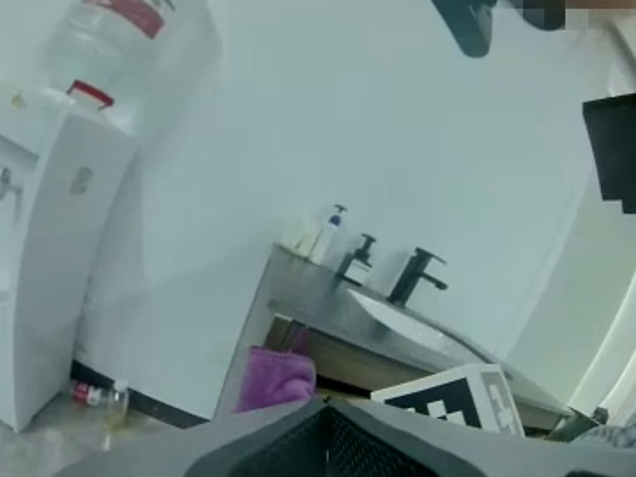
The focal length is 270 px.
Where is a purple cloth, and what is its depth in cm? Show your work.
Pixel: (276, 377)
Edge pixels: (244, 379), (314, 390)
Size in the image = √((314 − 244)² + (390 − 379)²) = 71 px
Real size ≈ 6.8 cm
Distance from the camera = focal length × real size ÷ size in the image = 270 × 6.8 ÷ 71 = 25.9 cm
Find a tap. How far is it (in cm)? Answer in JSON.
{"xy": [417, 265], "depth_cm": 76.6}
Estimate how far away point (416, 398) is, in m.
0.145
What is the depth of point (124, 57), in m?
0.435
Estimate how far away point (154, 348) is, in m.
0.754
